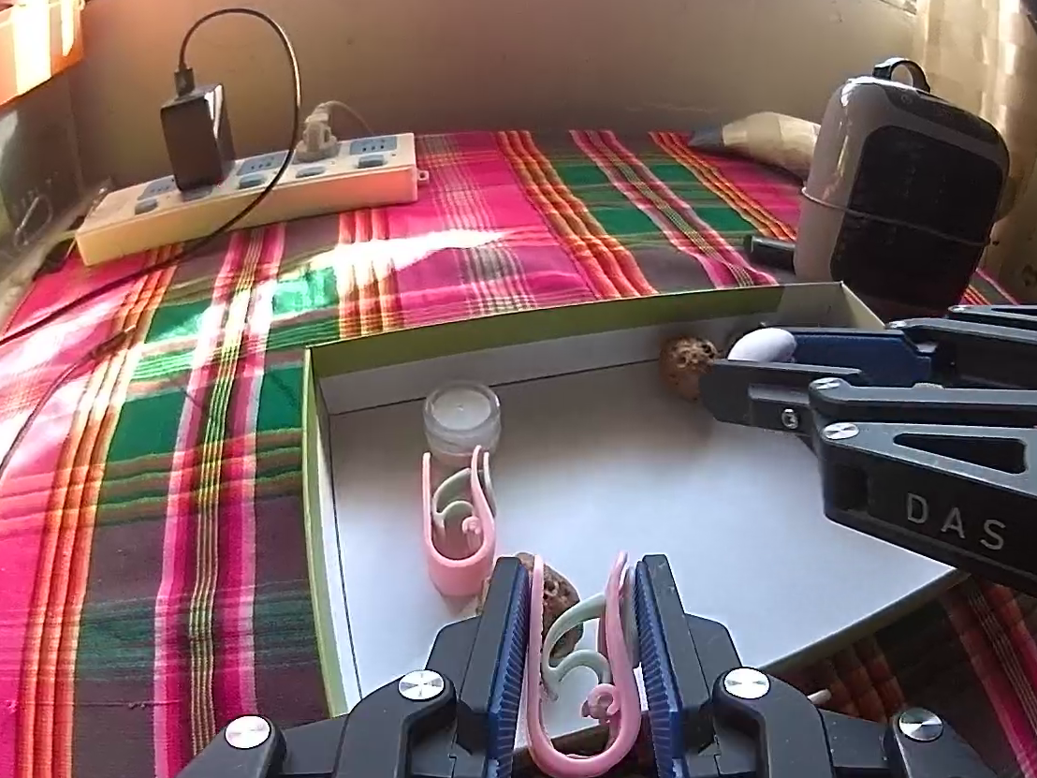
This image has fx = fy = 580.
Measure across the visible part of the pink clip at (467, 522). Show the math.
True span ≈ 2.2 cm
Edges: (423, 526), (494, 520)
Span in pixels = √((494 − 423)² + (526 − 520)²) = 71 px
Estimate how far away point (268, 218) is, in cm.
31.8
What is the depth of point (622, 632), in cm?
11.2
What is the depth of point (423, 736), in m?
0.070
